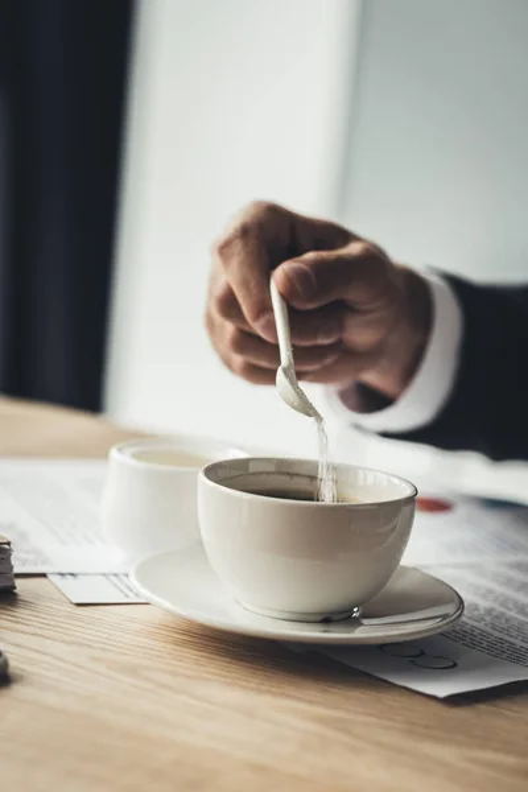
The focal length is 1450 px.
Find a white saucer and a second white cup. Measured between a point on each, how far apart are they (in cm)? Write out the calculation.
White saucer: pixel (221, 613), depth: about 65.7 cm
Second white cup: pixel (156, 493), depth: about 73.1 cm
Gap in the image plane: about 6.0 cm
Depth gap = 73.1 - 65.7 = 7.4 cm
Distance = sqrt(gap in the image plane^2 + depth gap^2) = sqrt(6.0^2 + 7.4^2) = 9.5 cm
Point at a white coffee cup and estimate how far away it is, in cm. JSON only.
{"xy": [301, 536], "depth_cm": 63.4}
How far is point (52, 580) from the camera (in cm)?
71.8
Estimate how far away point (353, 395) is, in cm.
108.5
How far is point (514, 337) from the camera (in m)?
1.086
